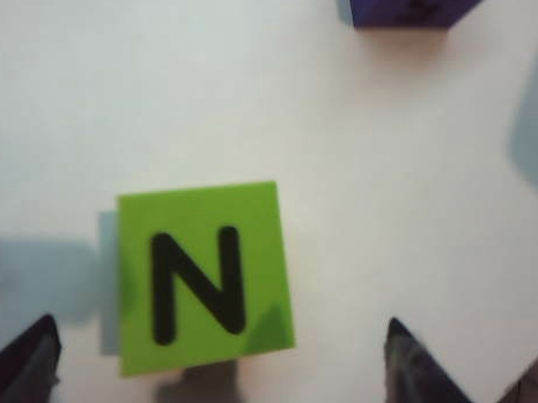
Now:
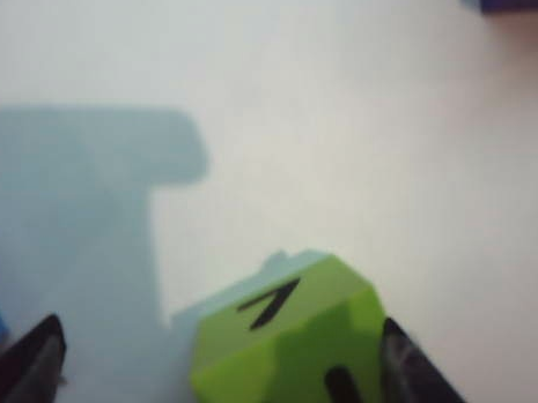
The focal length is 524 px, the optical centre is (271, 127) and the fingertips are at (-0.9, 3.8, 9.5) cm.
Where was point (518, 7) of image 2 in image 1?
[380, 25]
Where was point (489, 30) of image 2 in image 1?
[359, 40]
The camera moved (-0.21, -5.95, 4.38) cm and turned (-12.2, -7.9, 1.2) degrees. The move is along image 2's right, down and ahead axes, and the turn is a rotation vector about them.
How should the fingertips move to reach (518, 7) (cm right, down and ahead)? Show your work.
In image 1: (380, 25)
Lens distortion: small
Without the rotation = (380, 25) rotated by (12.2, 7.9, -1.2) degrees = (465, -108)
Disparity in y = -108 - 7 = -115 px
Pixels from centre = -108 - 127 = -235 px
Depth = (focal length * move down - pixels from centre * move ahead) / disparity = (524 * (-5.95) - (-235) * 4.38) / (-115) = (-3117.8 - (-1029.3)) / (-115) = -2088.5 / (-115) = 18.2 cm
Right of the camera = (x - centre x) * depth / focal length = (518 - 271) * 18.2 / 524 = 8.6 cm
Down from the camera = (y - centre y) * depth / focal length = (7 - 127) * 18.2 / 524 = -4.2 cm
Offset = (right, down, depth) - fingertips = (8.6, -4.2, 18.2) - (-0.9, 3.8, 9.5) = (9.5, -8.0, 8.7) cm
If I closed now, would that point be between the fingertips? no
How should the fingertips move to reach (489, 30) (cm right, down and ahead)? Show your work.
In image 1: (359, 40)
Lens distortion: small
Without the rotation = (359, 40) rotated by (12.2, 7.9, -1.2) degrees = (441, -89)
Disparity in y = -89 - 30 = -119 px
Pixels from centre = -89 - 127 = -216 px
Depth = (focal length * move down - pixels from centre * move ahead) / disparity = (524 * (-5.95) - (-216) * 4.38) / (-119) = (-3117.8 - (-946.08)) / (-119) = -2171.72 / (-119) = 18.2 cm
Right of the camera = (x - centre x) * depth / focal length = (489 - 271) * 18.2 / 524 = 7.6 cm
Down from the camera = (y - centre y) * depth / focal length = (30 - 127) * 18.2 / 524 = -3.4 cm
Offset = (right, down, depth) - fingertips = (7.6, -3.4, 18.2) - (-0.9, 3.8, 9.5) = (8.5, -7.2, 8.7) cm
If I closed now, would that point be between the fingertips? no
